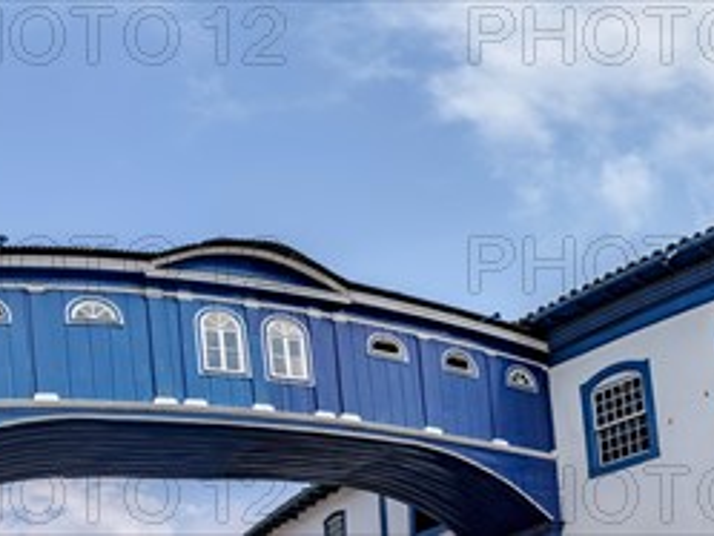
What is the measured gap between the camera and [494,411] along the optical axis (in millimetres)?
25496

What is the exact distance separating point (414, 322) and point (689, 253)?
3511 millimetres

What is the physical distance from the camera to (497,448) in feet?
82.8

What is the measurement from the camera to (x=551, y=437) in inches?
1029

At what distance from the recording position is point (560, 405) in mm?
26225

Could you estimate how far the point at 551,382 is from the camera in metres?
26.4

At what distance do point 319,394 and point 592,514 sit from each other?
4.30 m

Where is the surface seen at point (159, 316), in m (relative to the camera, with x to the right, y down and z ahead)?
(-2.30, 0.57, 22.54)

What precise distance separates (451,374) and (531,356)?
1.75 m

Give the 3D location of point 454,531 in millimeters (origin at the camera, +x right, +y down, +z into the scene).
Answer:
(1390, 3785, 28143)

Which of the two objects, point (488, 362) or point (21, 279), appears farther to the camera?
point (488, 362)

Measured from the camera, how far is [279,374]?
23328mm

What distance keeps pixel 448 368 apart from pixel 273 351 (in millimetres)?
2754

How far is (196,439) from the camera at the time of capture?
2295cm

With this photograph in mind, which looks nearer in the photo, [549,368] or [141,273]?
[141,273]

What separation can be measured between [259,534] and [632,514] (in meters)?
14.2

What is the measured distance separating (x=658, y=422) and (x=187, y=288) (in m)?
6.31

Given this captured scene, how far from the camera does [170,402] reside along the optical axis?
22.2m

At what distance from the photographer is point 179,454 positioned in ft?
77.5

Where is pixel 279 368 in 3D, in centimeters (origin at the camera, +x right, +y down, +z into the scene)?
(-93, 121, 2337)
